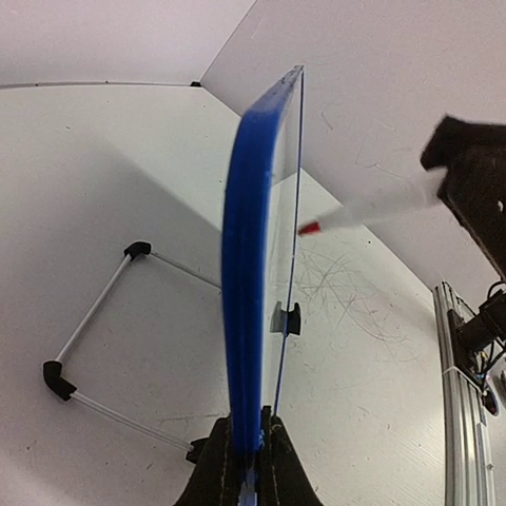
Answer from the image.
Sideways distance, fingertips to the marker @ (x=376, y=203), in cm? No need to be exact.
Maybe 3 centimetres to the right.
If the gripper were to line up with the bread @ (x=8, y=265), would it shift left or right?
I'd need a view that shows the bread, and this one doesn't.
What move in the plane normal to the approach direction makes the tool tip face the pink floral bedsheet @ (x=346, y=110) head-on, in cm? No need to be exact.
I don't see a pink floral bedsheet.
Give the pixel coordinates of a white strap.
The camera can't see the white strap from here.
